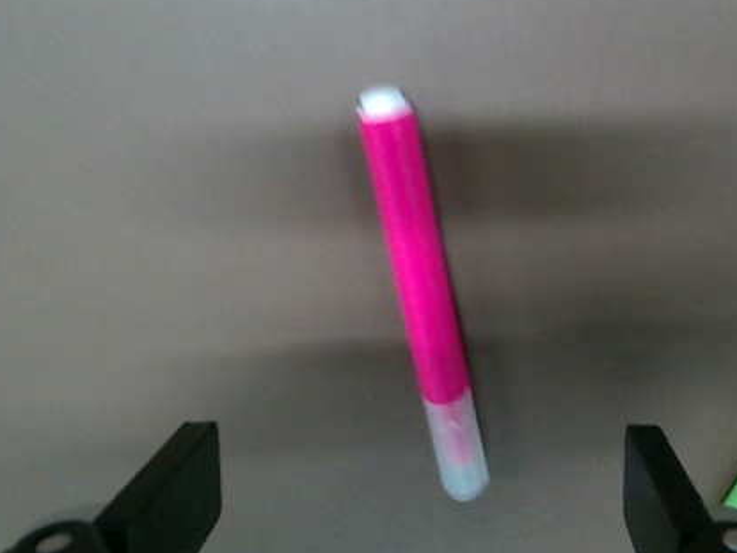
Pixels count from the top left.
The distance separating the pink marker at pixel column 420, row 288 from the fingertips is 5 centimeters.
